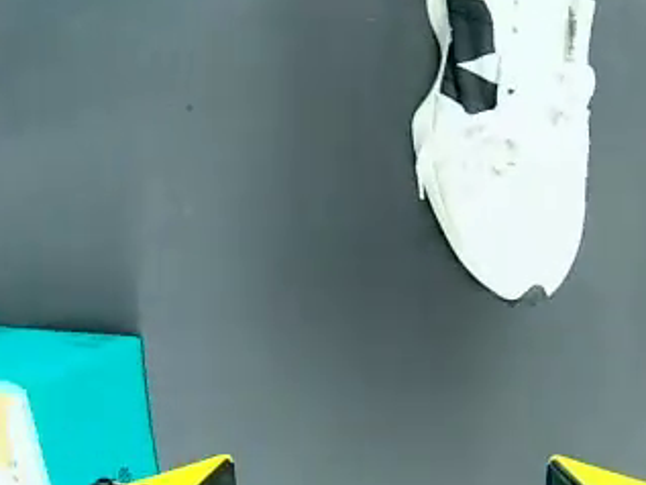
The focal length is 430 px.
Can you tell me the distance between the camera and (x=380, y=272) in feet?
0.97

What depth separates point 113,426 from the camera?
0.812 ft

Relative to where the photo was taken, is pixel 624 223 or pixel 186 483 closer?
pixel 186 483

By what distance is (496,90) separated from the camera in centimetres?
22.1

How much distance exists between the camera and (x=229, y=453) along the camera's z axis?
30.0 cm

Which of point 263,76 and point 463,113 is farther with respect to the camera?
point 263,76

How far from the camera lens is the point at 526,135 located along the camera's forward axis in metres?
0.22

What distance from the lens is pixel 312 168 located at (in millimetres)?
298

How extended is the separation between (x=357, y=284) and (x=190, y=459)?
194mm

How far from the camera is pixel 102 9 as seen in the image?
1.015ft

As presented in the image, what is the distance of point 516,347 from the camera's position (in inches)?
11.41

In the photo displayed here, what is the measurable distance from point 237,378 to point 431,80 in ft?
0.85

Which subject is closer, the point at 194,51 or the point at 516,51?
the point at 516,51

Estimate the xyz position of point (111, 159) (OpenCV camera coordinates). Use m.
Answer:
(-0.167, -0.068, 0.306)

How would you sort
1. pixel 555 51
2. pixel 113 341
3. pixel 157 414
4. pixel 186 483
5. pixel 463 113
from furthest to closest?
pixel 157 414 > pixel 113 341 > pixel 463 113 > pixel 555 51 > pixel 186 483

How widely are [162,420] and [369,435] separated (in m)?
0.16

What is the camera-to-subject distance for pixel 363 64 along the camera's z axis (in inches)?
11.73

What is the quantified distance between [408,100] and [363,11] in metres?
0.08

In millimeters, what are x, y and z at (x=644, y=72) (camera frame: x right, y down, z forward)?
(276, -168, 286)

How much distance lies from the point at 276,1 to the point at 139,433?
34.3 cm

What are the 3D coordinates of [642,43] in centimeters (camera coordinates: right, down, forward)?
(28.0, -20.0, 28.6)

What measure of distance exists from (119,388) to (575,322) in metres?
0.34

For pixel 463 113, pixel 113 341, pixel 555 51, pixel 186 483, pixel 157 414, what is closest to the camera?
pixel 186 483
